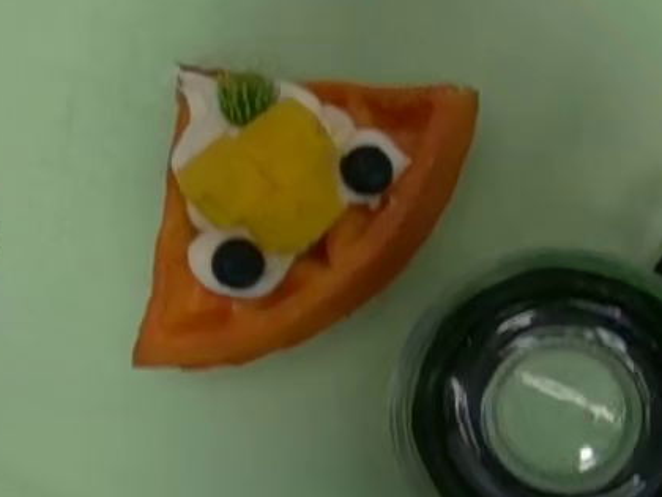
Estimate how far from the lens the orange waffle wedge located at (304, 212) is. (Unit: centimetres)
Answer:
about 25.0 centimetres
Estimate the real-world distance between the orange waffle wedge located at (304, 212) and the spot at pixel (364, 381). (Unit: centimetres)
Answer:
about 6.4 centimetres
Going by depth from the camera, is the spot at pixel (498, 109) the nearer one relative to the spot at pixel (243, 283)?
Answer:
no
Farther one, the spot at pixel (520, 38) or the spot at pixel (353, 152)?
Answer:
the spot at pixel (520, 38)
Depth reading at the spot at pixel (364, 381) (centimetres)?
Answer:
about 29.1 centimetres
